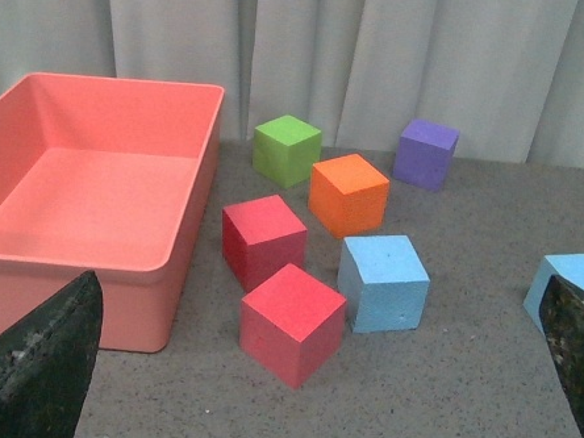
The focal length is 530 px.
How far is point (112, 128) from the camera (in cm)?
67.2
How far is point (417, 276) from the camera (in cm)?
43.7
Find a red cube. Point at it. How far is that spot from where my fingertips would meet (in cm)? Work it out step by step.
Where the fingertips would meet: pixel (322, 291), depth ≈ 10.2 cm
Red cube: pixel (291, 316), depth ≈ 39.3 cm
Forward = object depth - fingertip depth = 39.3 - 10.2 = 29.1 cm
Right of the fingertips ≈ 0.7 cm
Down from the fingertips ≈ 7.2 cm
Total distance = sqrt(forward^2 + right^2 + down^2) = sqrt(29.1^2 + 0.7^2 + 7.2^2) = 30.0 cm
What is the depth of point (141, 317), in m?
0.397
